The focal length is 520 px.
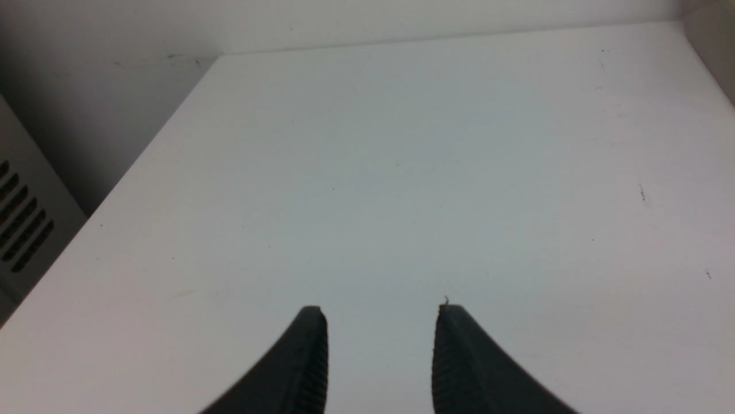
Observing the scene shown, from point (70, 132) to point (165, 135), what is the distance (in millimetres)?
332

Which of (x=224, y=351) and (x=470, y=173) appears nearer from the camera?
(x=224, y=351)

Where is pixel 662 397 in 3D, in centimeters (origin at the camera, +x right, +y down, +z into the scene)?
(13.6, 8.6, 24.3)

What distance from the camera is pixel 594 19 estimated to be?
1.719ft

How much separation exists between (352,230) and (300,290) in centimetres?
5.9

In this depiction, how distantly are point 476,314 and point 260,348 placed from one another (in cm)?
12.2

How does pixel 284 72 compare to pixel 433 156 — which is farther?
pixel 284 72

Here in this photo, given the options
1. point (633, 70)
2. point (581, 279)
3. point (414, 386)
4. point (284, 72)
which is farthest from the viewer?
point (284, 72)

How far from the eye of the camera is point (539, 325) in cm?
27.9

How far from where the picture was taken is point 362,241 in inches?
13.57

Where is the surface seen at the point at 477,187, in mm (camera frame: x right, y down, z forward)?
(76, -18, 369)

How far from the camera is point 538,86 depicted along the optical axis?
459mm

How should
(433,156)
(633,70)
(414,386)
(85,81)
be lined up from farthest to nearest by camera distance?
1. (85,81)
2. (633,70)
3. (433,156)
4. (414,386)

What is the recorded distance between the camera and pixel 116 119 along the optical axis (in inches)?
27.50

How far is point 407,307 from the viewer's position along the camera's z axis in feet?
0.985

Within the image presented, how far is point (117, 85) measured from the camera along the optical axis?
0.659 meters

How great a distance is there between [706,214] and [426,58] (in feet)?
0.983

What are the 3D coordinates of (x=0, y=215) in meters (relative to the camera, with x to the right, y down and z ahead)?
(-0.447, 0.003, 0.630)

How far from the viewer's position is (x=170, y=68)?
2.071 feet

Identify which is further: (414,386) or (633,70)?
(633,70)

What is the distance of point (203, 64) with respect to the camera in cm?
62.2

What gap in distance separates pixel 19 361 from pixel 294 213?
0.189m

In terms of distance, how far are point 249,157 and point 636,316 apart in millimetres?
309
